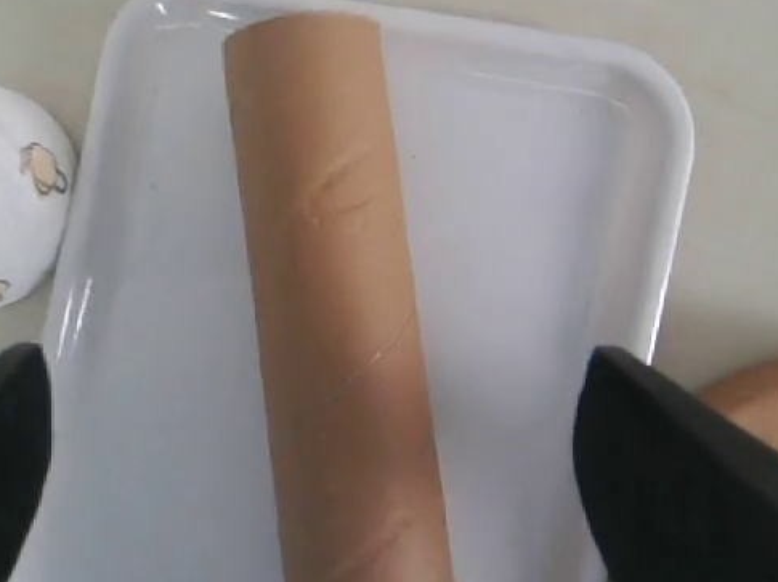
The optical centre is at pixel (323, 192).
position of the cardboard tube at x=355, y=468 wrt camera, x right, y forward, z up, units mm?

(8, 210, -73)

